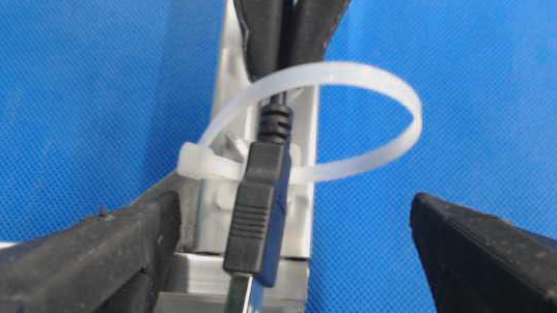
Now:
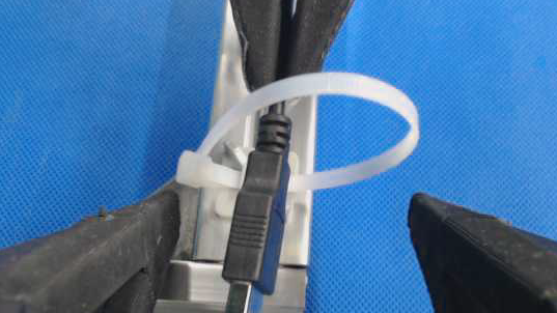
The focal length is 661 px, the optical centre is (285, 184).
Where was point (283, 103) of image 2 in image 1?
[285, 93]
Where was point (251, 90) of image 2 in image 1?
[252, 81]
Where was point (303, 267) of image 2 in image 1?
[304, 260]
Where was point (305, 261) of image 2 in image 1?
[307, 254]
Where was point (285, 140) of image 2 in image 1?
[287, 130]
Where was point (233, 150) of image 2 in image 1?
[234, 142]
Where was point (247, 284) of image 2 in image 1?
[247, 276]
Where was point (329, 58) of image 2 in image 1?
[331, 49]
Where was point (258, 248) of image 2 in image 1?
[259, 239]
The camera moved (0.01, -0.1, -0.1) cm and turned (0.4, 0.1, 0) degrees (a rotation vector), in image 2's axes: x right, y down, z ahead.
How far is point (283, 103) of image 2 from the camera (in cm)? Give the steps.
In image 1: (285, 93)
Lens distortion: small
Corrected for the turn = (285, 93) rotated by (-0.4, -0.1, 0) degrees = (284, 98)
Parallax in y = 98 - 103 = -5 px, too small to triangulate
Depth ~ 13.7 cm
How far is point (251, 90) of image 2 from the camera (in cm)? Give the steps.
In image 1: (252, 81)
Lens distortion: small
Corrected for the turn = (252, 81) rotated by (-0.4, -0.1, 0) degrees = (251, 86)
Parallax in y = 86 - 90 = -4 px, too small to triangulate
Depth ~ 13.6 cm
